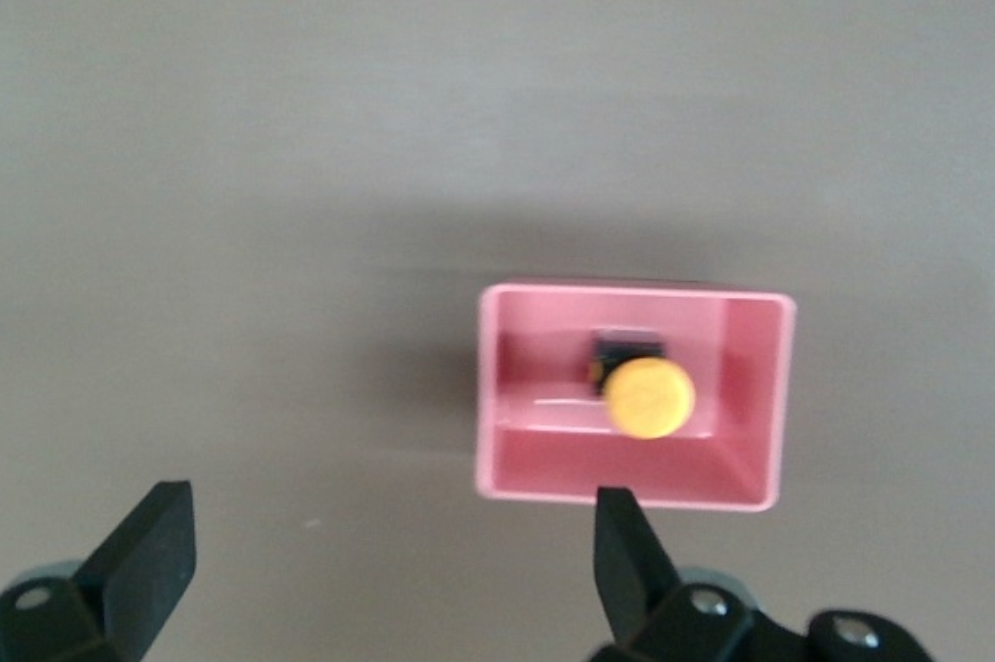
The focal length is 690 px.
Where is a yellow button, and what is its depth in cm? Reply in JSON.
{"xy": [647, 392], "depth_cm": 31.8}
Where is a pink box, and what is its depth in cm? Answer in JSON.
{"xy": [550, 445], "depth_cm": 39.3}
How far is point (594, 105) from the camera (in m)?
0.38
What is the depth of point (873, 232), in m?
0.38
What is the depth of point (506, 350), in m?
0.40
